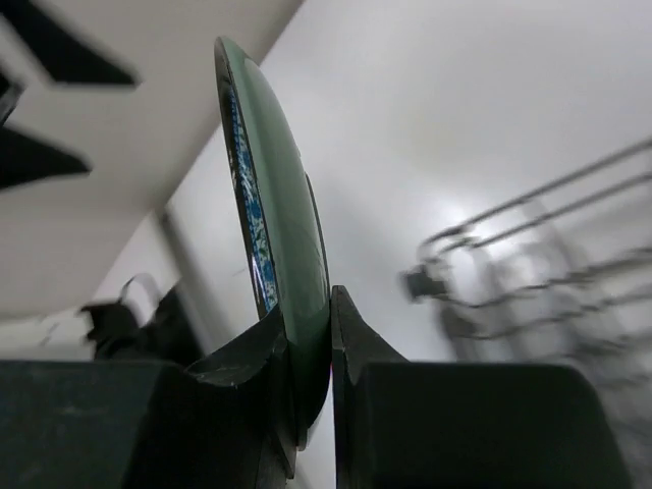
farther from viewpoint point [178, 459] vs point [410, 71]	point [410, 71]
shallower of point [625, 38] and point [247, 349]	point [247, 349]
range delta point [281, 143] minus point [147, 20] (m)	-0.482
